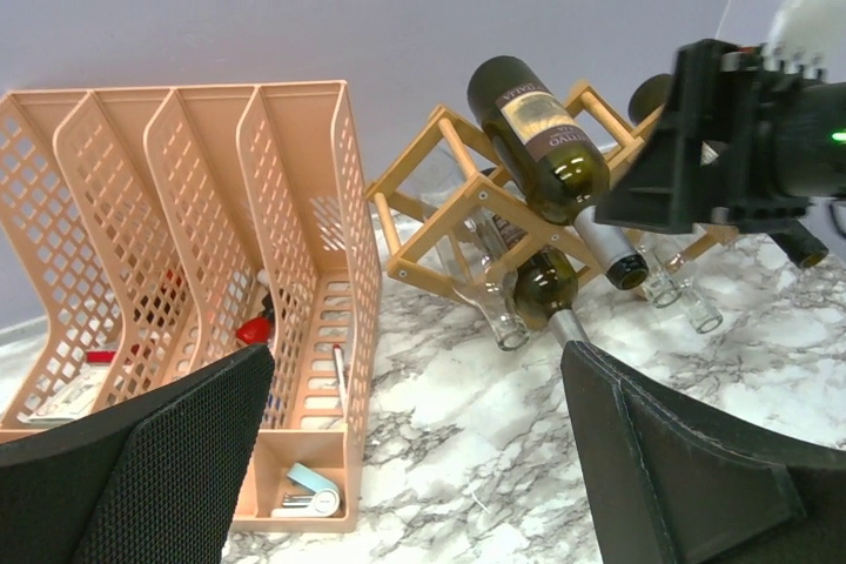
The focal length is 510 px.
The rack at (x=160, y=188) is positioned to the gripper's left.
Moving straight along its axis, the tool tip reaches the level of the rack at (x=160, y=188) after 10.8 in.
